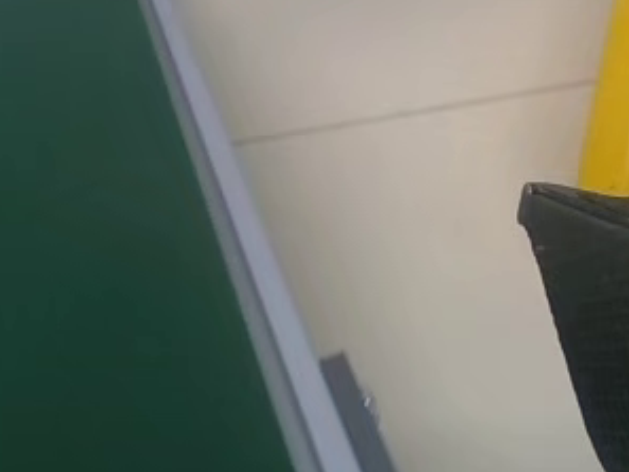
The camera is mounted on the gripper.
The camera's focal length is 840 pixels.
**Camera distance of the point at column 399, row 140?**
0.302 meters

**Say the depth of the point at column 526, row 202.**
0.108 meters

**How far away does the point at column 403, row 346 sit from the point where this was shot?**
0.243 meters

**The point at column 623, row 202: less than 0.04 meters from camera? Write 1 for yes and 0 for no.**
0

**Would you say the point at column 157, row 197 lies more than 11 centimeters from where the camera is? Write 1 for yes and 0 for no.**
1

